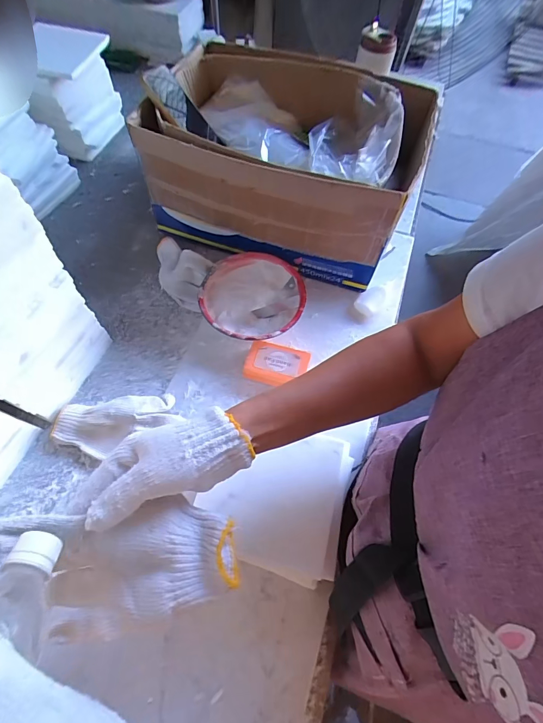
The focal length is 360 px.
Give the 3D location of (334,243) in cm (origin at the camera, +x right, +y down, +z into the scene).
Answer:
(9.7, -18.1, 55.4)

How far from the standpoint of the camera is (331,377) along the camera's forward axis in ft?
1.061

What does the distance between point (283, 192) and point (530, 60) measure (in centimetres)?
215.2

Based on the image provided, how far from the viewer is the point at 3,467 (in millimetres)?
479

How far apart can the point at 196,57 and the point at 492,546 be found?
0.732 meters

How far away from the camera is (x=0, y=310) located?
0.384 meters

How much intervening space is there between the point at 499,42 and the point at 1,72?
2035mm

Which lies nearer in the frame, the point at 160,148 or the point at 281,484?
the point at 281,484

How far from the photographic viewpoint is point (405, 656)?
0.314 metres

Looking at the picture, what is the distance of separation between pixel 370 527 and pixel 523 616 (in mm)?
194

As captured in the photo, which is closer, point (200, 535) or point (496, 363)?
point (496, 363)

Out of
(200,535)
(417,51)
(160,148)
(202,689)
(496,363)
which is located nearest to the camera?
(496,363)

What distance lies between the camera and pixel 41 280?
1.354 feet

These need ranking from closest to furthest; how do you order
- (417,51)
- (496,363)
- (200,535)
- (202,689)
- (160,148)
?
(496,363), (200,535), (202,689), (160,148), (417,51)

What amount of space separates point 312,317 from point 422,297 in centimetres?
108.5

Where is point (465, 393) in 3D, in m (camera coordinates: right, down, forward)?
(0.152, 0.025, 0.284)

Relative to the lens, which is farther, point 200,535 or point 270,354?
point 270,354

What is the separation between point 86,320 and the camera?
512mm

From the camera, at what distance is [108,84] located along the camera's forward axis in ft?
2.529

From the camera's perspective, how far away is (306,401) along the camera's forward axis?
1.017ft

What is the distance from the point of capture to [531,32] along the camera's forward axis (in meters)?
1.686

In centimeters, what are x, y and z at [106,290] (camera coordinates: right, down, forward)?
(-29.1, -12.5, 63.5)

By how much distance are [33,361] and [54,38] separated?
657mm
